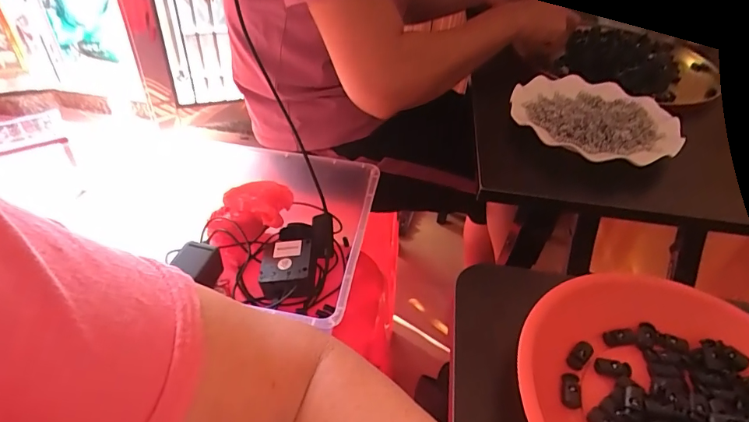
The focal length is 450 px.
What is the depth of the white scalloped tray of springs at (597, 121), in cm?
51.7
